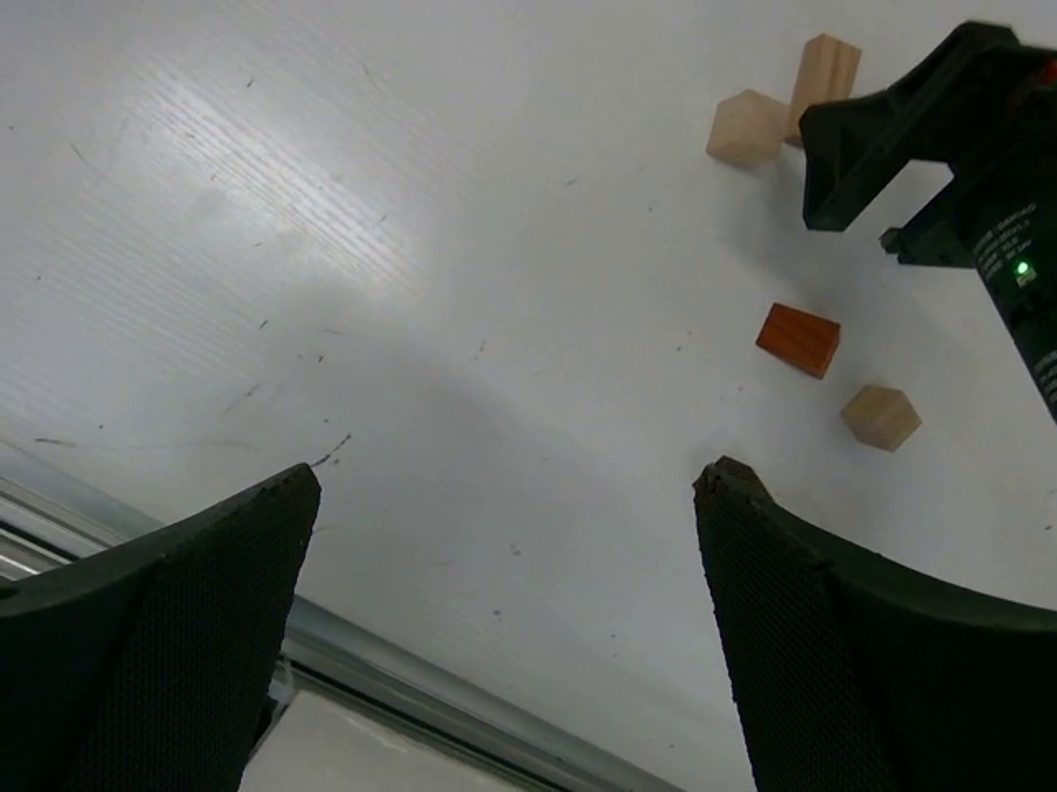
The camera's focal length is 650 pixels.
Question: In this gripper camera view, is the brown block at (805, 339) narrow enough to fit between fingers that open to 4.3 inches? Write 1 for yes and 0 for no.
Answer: 1

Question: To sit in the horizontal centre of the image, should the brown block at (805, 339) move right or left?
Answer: left

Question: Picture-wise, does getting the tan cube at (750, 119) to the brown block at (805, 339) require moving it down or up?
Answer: down

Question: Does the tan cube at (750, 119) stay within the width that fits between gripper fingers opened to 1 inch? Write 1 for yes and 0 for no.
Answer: 0

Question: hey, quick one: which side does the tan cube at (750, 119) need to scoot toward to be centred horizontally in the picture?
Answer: left

